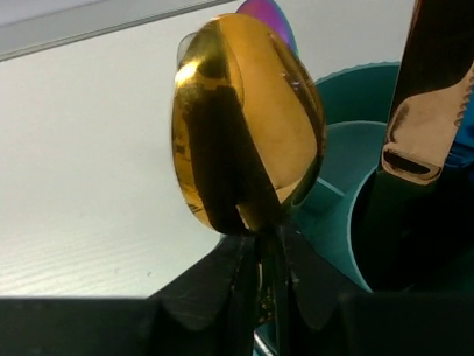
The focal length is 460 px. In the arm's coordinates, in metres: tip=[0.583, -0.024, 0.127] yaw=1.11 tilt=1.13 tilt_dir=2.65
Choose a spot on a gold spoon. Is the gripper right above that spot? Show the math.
Gold spoon: at (245, 133)
Going straight down, the gripper lands at: (264, 224)
Error right in the image ≈ -0.006 m
Error up in the image ≈ 0.012 m
Image right, in the arm's axes = (cos(yaw), sin(yaw)) = (cos(1.11), sin(1.11)) = (0.445, 0.896)
Image up, in the arm's axes = (-sin(yaw), cos(yaw)) = (-0.896, 0.445)
Move = error right × image right + error up × image up = -0.006 × (0.445, 0.896) + 0.012 × (-0.896, 0.445) = (-0.013, 0.000) m
New position = tip + move = (0.583, -0.024) + (-0.013, 0.000) = (0.570, -0.024) m
Distance to move = √((-0.013)² + 0.000²) = 0.013 m
Lined up (within 0.02 m)? 0.013 < 0.02, so yes
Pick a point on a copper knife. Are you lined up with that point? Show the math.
Copper knife: at (454, 11)
Going straight down, the gripper lands at: (264, 224)
Error right in the image ≈ 0.037 m
Error up in the image ≈ 0.035 m
Image right, in the arm's axes = (cos(yaw), sin(yaw)) = (cos(1.11), sin(1.11)) = (0.445, 0.896)
Image up, in the arm's axes = (-sin(yaw), cos(yaw)) = (-0.896, 0.445)
Move = error right × image right + error up × image up = 0.037 × (0.445, 0.896) + 0.035 × (-0.896, 0.445) = (-0.015, 0.049) m
New position = tip + move = (0.583, -0.024) + (-0.015, 0.049) = (0.568, 0.025) m
Distance to move = √((-0.015)² + 0.049²) = 0.051 m
Lined up (within 0.02 m)? 0.051 ≥ 0.02, so no
